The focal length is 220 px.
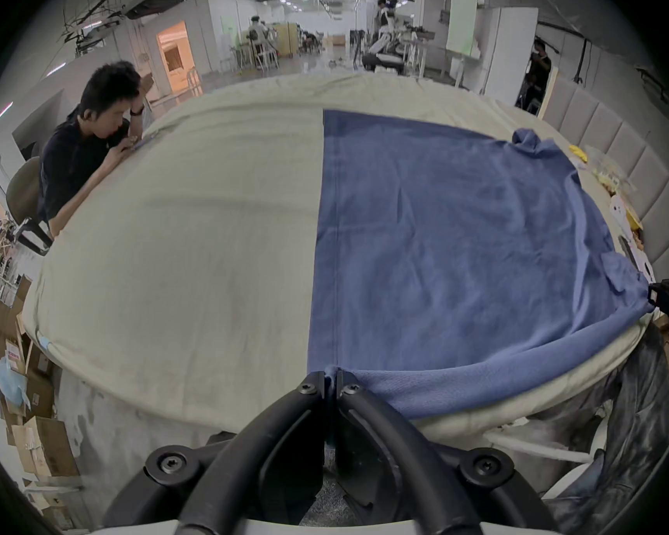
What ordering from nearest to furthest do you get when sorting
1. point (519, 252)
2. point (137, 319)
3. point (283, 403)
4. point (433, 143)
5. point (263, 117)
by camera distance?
point (283, 403), point (137, 319), point (519, 252), point (433, 143), point (263, 117)

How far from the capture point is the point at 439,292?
0.566ft

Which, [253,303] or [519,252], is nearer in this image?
[253,303]

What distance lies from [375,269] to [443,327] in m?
0.07

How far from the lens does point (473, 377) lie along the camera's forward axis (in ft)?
0.39

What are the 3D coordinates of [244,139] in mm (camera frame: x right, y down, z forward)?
(-154, -226, 326)

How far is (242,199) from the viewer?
236mm

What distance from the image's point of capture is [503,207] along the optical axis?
0.24m

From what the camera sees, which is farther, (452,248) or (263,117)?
(263,117)

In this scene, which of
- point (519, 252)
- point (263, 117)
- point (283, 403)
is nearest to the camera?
point (283, 403)

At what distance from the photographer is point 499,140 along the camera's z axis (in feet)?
1.14

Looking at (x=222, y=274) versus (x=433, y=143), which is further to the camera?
(x=433, y=143)

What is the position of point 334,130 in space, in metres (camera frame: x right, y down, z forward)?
(0.001, -0.231, 0.327)

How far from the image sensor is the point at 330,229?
20.9 centimetres

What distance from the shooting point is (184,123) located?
0.45 meters

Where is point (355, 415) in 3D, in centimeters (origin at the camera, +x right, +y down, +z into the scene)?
(0.8, 5.4, 6.9)

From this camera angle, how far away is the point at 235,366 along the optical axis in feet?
0.47

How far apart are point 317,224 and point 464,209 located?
0.566 ft

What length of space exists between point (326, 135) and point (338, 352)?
32.1 cm

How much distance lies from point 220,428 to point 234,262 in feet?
0.46

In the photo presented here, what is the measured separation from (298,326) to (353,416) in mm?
98

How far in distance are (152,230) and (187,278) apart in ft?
0.38

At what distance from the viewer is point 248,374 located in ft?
0.46
